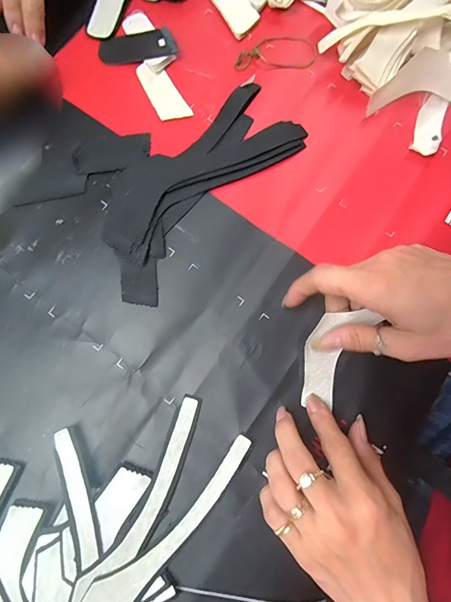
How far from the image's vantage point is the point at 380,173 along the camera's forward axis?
12.71 inches

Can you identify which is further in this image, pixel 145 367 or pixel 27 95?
pixel 27 95

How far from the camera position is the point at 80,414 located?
0.275 m

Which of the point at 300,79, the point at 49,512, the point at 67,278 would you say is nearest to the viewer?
the point at 49,512

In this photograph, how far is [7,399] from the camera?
27.7cm

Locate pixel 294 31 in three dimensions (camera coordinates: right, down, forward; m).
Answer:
(0.066, -0.260, 0.351)

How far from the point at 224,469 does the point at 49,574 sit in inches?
5.28

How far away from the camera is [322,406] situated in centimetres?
27.4

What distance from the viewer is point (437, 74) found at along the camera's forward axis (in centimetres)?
32.1

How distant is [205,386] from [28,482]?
0.145 m

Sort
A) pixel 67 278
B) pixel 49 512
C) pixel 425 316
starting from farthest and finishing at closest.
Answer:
pixel 67 278, pixel 49 512, pixel 425 316

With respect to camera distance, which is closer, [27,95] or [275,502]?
[275,502]

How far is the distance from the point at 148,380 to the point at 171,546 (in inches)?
4.59

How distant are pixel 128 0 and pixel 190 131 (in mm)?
155

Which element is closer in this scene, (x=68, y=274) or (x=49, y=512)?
(x=49, y=512)

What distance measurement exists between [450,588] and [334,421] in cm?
20.3

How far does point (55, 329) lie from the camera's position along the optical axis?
292mm

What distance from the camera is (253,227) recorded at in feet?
1.021

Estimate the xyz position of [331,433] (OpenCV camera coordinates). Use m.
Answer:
(0.074, 0.092, 0.255)

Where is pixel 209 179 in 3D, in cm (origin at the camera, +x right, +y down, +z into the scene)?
(-1.4, -10.3, 31.1)

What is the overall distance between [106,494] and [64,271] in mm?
173

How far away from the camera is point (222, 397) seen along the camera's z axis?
0.283m

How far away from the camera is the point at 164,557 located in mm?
255
